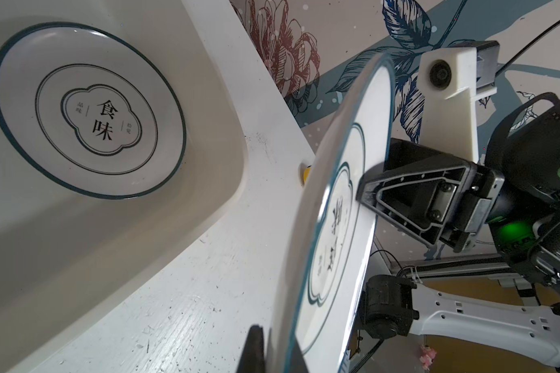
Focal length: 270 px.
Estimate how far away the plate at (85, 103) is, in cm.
29.6
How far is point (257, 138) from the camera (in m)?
0.508
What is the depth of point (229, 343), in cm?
34.8
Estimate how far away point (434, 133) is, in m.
0.234
